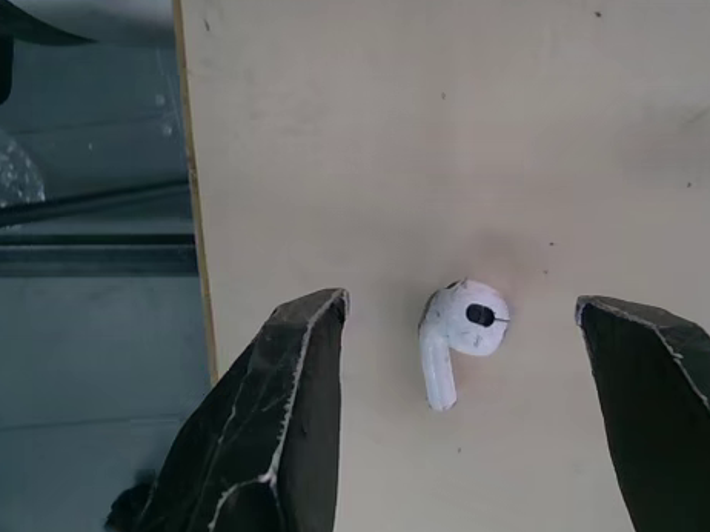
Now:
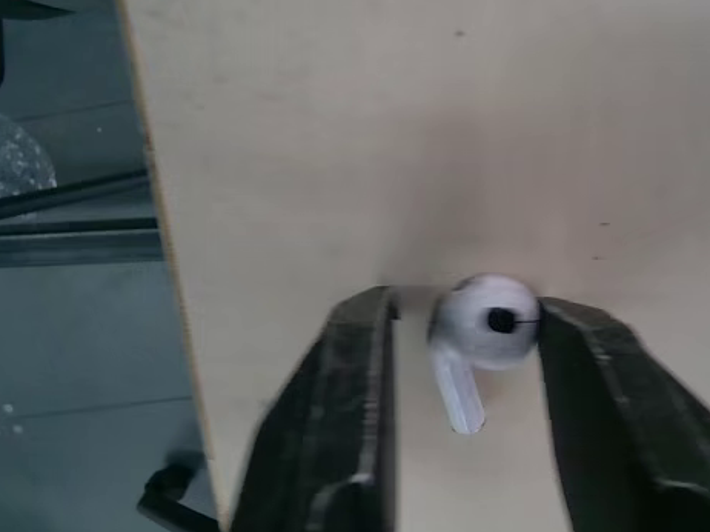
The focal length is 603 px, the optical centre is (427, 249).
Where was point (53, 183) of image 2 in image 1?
[41, 196]
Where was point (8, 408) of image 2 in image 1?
out of view
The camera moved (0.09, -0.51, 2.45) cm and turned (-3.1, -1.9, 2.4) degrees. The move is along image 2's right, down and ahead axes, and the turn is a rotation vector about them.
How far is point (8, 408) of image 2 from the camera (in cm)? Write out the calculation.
In image 1: out of view, so can't triangulate
Depth ≈ 87.8 cm
